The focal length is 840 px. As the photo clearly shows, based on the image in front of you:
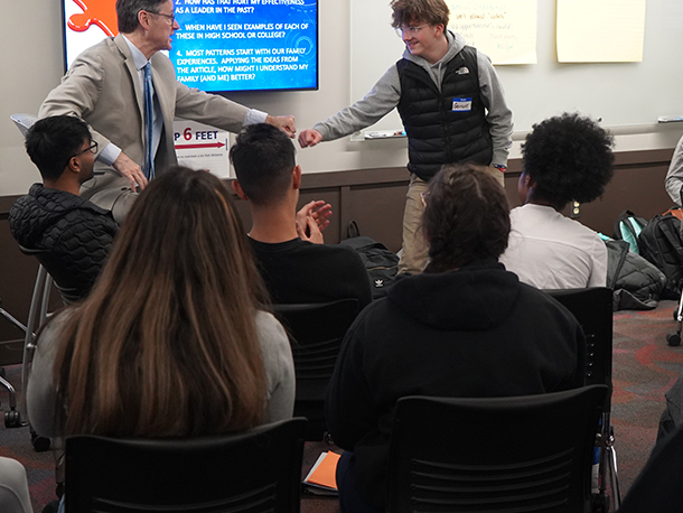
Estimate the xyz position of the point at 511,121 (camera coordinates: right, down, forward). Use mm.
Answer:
(880, -700, 4334)

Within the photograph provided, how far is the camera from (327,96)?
492cm

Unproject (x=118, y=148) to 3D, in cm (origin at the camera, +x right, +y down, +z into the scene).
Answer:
(-89, -43, 337)

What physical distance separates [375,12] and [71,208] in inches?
104

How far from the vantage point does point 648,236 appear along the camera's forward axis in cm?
552

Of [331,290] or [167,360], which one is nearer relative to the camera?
[167,360]

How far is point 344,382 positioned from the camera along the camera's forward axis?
175 centimetres

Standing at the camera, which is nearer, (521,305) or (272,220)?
(521,305)

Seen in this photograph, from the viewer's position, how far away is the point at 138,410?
1475 millimetres

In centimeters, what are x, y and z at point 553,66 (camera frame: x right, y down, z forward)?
(139, -125, 547)

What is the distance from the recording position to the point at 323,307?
2.33m

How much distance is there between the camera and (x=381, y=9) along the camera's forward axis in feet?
16.1

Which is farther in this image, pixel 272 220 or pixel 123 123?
pixel 123 123

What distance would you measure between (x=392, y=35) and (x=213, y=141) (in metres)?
1.26

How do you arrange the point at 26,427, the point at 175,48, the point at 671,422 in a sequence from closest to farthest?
the point at 671,422 < the point at 26,427 < the point at 175,48

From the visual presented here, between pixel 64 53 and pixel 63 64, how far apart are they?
0.07m

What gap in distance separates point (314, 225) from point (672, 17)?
411 centimetres

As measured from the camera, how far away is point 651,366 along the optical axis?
415 centimetres

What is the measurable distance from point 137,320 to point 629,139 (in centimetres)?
504

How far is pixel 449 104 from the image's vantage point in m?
4.28

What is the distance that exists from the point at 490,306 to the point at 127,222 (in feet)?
2.36

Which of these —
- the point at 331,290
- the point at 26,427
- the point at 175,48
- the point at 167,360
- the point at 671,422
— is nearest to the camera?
the point at 167,360

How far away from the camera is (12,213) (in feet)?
9.81
